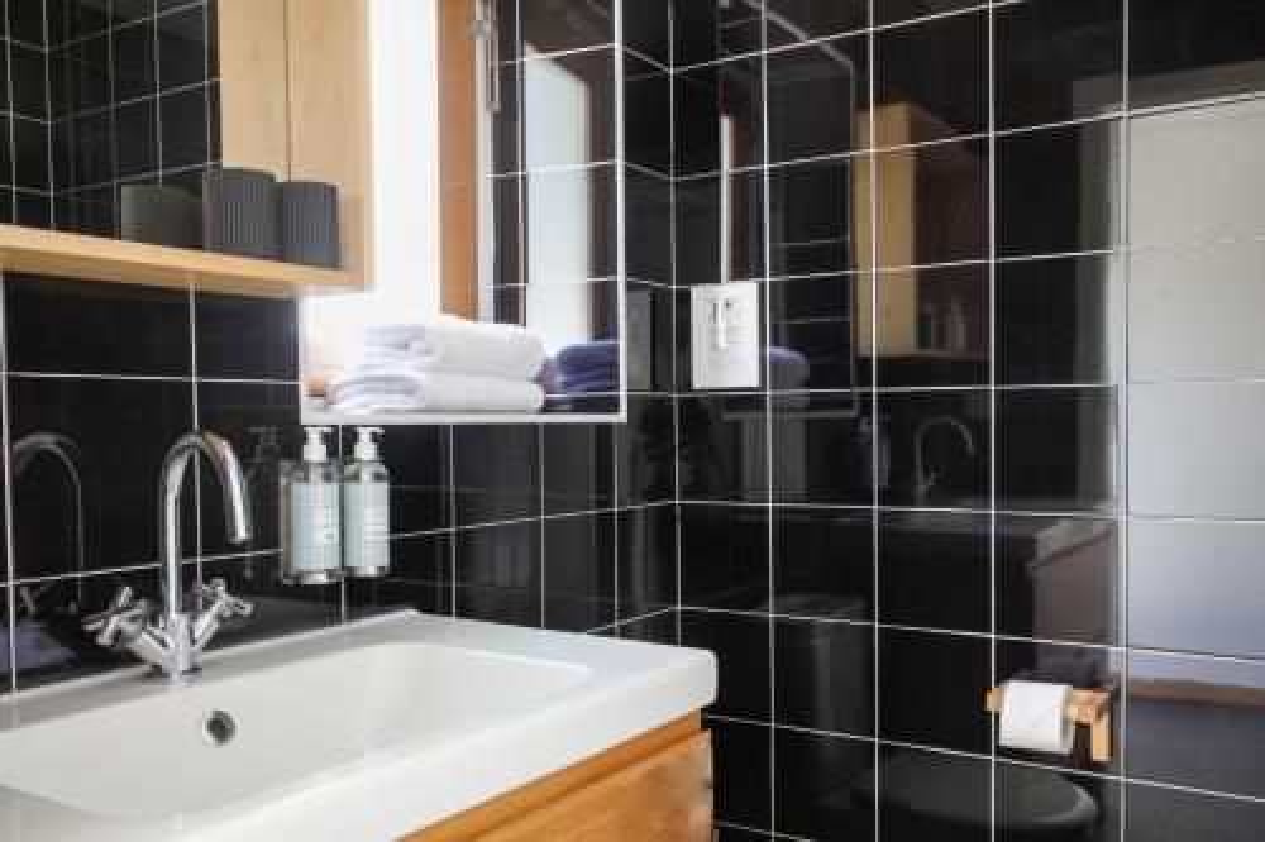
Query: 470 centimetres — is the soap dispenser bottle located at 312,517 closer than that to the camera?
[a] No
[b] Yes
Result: [b] Yes
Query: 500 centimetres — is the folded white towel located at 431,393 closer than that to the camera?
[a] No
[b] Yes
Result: [b] Yes
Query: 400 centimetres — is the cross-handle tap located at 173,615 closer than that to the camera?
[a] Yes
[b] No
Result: [a] Yes
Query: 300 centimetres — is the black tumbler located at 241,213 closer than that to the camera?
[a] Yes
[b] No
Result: [a] Yes
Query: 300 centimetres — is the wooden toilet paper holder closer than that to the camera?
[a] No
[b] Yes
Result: [b] Yes
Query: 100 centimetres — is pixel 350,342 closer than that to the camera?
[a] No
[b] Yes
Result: [a] No
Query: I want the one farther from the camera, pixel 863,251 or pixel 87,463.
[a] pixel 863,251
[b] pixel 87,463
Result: [a] pixel 863,251
